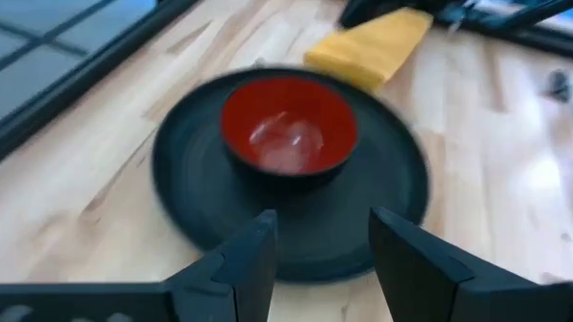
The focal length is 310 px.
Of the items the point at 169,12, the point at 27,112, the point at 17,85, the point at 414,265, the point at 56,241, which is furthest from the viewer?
the point at 17,85

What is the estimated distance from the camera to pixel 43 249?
23.6 cm

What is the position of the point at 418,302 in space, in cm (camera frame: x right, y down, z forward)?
(3.1, 3.3, 7.1)

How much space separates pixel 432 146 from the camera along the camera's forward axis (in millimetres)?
357

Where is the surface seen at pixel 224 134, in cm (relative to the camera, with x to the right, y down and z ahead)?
(-4.8, -2.1, 24.7)

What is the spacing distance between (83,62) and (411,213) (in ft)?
1.250

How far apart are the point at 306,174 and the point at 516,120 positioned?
34.7 cm

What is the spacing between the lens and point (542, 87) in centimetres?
46.5

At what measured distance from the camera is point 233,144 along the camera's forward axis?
0.830 ft

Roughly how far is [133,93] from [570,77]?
25.70 inches

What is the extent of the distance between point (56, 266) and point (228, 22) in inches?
15.25

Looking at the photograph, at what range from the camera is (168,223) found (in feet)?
0.857

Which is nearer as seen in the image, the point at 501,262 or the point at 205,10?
the point at 501,262

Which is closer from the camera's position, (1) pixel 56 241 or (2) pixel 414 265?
(2) pixel 414 265

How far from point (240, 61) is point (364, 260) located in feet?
0.987

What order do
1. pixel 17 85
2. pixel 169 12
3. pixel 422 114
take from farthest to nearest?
pixel 17 85
pixel 169 12
pixel 422 114

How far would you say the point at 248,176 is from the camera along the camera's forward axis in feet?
0.816

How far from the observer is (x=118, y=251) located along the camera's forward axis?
242 millimetres

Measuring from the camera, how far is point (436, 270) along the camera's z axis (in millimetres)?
63

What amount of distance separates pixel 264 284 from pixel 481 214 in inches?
11.75

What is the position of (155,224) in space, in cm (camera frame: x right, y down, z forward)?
(-10.9, 5.3, 25.9)

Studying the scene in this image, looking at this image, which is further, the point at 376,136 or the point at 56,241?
the point at 376,136

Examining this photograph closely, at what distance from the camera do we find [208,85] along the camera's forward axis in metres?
0.338
